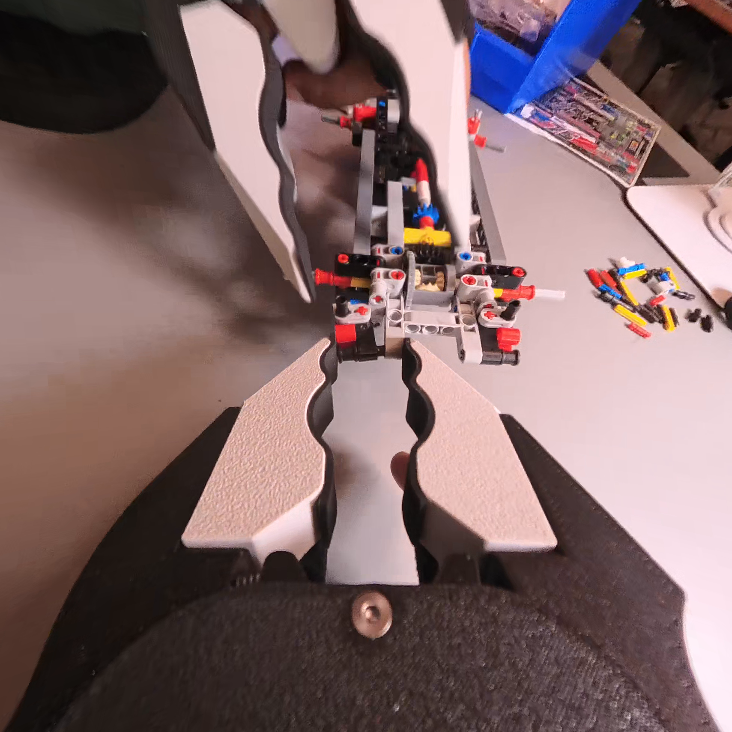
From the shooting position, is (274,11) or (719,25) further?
(719,25)

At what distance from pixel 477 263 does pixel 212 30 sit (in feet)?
0.418

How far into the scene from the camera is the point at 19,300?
0.565 feet

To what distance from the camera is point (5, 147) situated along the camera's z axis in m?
0.216

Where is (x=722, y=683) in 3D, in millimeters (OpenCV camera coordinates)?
(160, 142, 147)

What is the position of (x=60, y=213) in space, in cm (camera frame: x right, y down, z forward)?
(-17.1, -8.5, 20.1)

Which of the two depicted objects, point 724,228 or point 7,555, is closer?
point 7,555

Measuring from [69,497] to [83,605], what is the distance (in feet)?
0.363

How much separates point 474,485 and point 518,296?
118 millimetres

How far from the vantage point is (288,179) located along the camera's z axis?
0.140m

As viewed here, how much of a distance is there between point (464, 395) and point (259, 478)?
2.31 inches

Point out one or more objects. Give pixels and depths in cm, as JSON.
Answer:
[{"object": "grey table", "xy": [585, 406], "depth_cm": 20.6}]

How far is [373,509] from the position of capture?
156 mm

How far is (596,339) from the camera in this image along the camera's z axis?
0.774 ft

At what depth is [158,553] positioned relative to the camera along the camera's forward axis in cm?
6.1

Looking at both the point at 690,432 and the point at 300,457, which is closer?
the point at 300,457

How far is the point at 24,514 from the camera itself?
0.132 metres

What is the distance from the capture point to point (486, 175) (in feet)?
1.014
